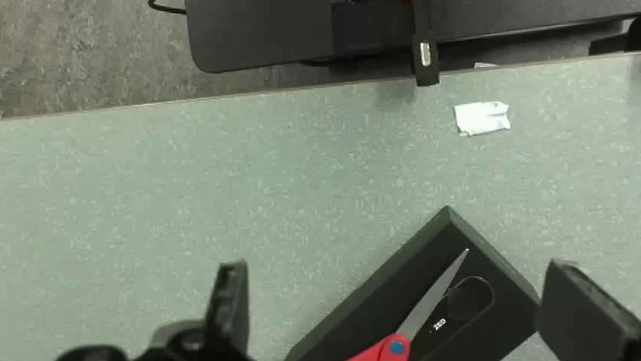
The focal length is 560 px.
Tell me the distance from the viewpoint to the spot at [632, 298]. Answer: approx. 0.470 m
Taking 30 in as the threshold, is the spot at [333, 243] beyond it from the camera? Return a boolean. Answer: false
